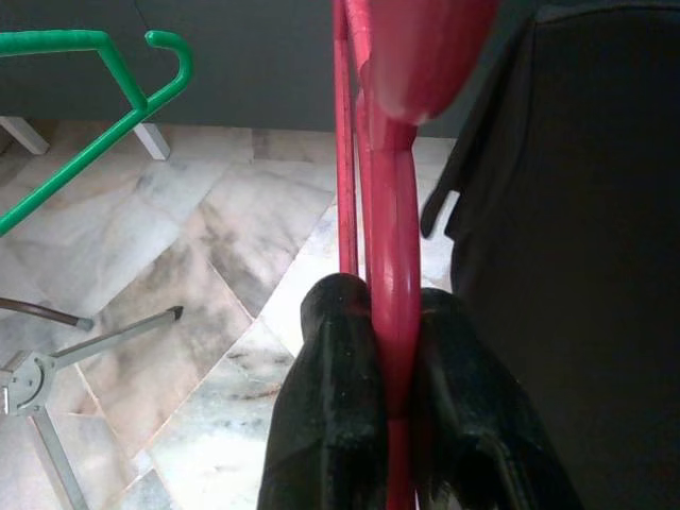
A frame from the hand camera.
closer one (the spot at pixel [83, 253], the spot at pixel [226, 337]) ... spot at pixel [226, 337]
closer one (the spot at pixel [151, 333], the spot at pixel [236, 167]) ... spot at pixel [151, 333]
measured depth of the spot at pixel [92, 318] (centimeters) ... 92.1
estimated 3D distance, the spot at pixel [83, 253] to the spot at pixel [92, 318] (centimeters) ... 18.1
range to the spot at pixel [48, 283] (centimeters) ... 97.9
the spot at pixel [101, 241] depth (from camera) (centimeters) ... 101.9
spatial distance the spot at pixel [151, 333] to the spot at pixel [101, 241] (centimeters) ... 29.4
